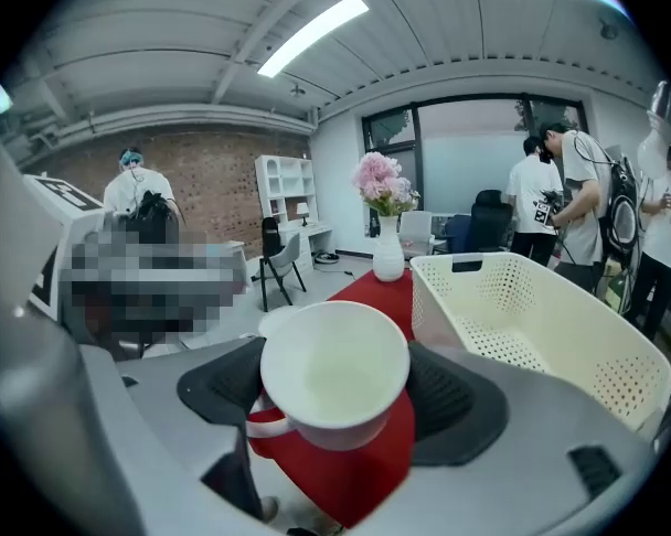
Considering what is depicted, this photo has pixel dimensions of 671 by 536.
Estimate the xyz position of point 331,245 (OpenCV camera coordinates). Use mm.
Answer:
(-75, -434, 3176)

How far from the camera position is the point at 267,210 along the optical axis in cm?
241.4

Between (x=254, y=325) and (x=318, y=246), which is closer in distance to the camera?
(x=254, y=325)

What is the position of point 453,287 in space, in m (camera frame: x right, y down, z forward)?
(0.236, 0.041, 0.294)

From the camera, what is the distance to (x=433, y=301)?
0.182 meters

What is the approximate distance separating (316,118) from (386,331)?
3596mm

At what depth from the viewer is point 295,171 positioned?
256.5 cm

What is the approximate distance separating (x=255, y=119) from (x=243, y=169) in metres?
0.786

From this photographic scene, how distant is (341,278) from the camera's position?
2.399 m

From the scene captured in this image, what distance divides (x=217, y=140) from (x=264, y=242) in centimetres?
172.7

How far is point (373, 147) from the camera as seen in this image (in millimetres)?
2490

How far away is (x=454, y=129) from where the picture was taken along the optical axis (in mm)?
1616

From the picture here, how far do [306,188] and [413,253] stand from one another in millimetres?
2205

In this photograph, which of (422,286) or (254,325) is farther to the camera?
(254,325)

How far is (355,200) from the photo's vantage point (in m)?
2.748

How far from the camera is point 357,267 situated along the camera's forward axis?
2686 millimetres

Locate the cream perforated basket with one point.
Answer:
(536, 311)

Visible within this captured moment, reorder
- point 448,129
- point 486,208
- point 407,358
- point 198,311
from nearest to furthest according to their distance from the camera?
point 407,358 < point 198,311 < point 486,208 < point 448,129
